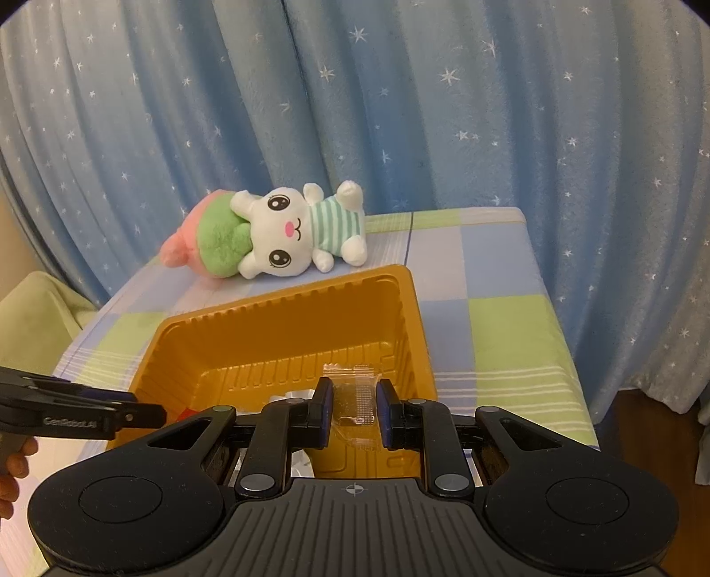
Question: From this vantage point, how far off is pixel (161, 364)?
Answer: About 30.1 centimeters.

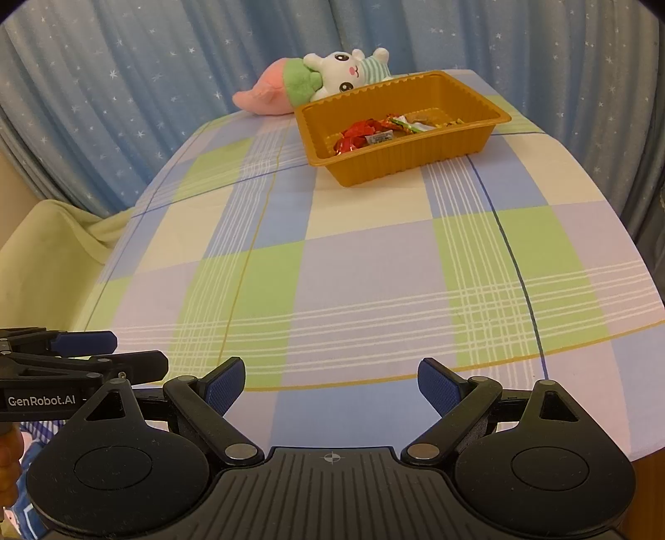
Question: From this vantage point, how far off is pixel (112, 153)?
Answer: About 94.3 centimeters.

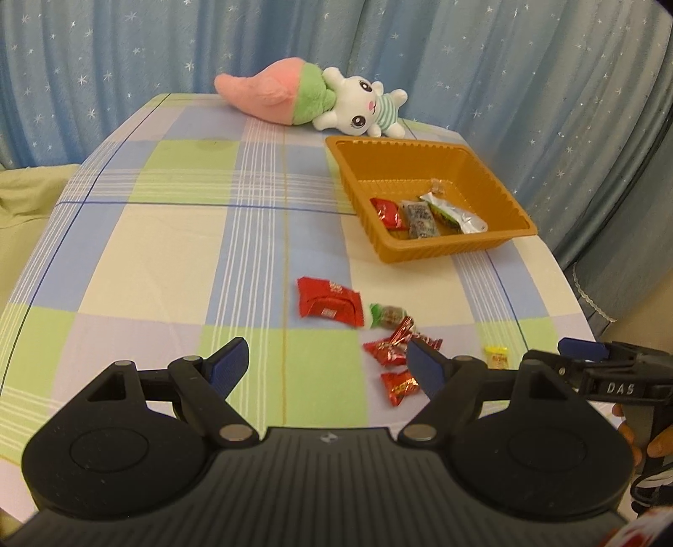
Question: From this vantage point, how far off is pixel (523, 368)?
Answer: About 8.2 centimeters.

